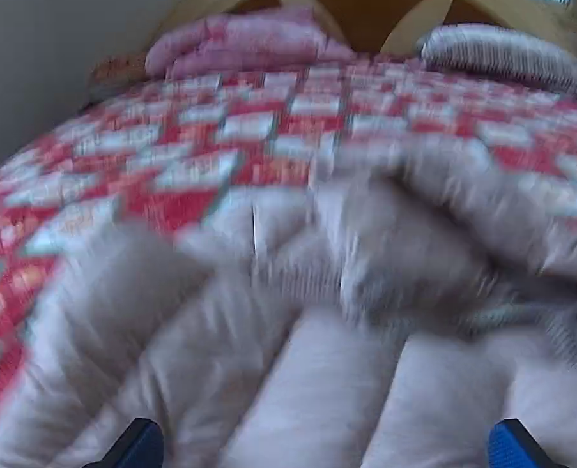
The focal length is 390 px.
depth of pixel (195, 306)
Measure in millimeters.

165

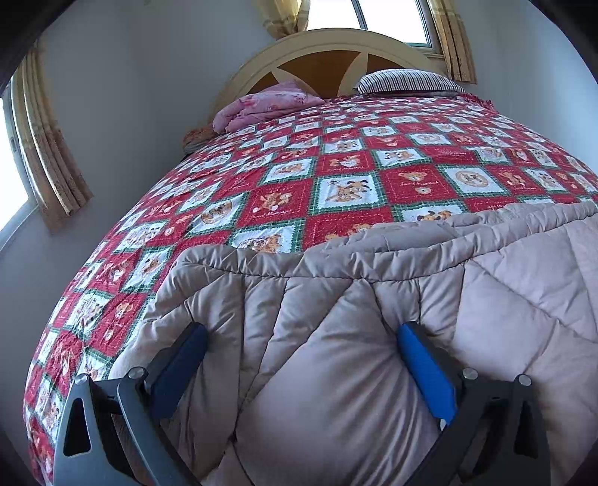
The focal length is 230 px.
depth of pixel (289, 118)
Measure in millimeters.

860

